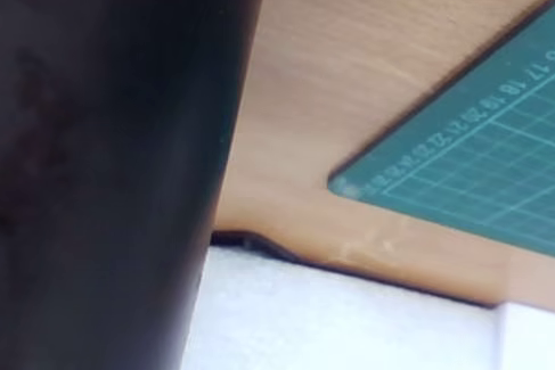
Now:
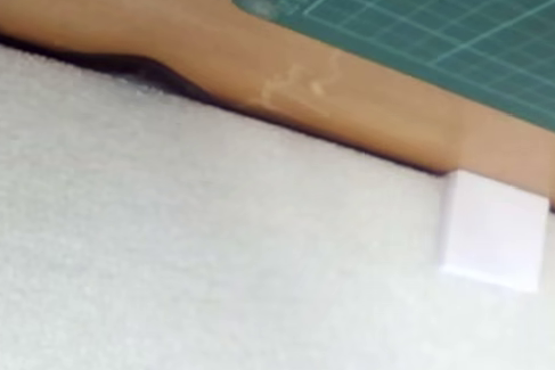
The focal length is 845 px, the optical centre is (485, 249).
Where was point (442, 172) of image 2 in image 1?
[493, 305]
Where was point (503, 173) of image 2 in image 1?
[547, 303]
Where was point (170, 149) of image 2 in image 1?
[267, 304]
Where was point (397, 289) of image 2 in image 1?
out of view
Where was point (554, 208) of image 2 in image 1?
out of view
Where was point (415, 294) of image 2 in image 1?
out of view
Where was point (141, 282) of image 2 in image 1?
out of view
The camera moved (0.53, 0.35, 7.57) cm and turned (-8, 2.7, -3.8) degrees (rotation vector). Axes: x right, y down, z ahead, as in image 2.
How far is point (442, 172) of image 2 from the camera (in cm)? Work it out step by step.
In image 1: (493, 305)
Lens distortion: small
Without the rotation = (493, 305) rotated by (8, -2.7, 3.8) degrees = (453, 186)
Shift in y = 186 - 172 = 14 px
Pixels from centre = 186 - 249 = -63 px
Depth = (focal length × move down - pixels from centre × move ahead) / shift = (845 × 0.35 - (-63) × 7.57) / 14 = (295.75 - (-476.91)) / 14 = 772.66 / 14 = 55.2 cm
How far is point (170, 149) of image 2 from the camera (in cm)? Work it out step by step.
In image 1: (267, 304)
Lens distortion: small
Without the rotation = (267, 304) rotated by (8, -2.7, 3.8) degrees = (224, 170)
Shift in x = 224 - 170 = 54 px
Pixels from centre = 224 - 485 = -261 px
Depth = (focal length × move right - pixels from centre × move ahead) / shift = (845 × 0.53 - (-261) × 7.57) / 54 = (447.85 - (-1975.77)) / 54 = 2423.62 / 54 = 44.9 cm
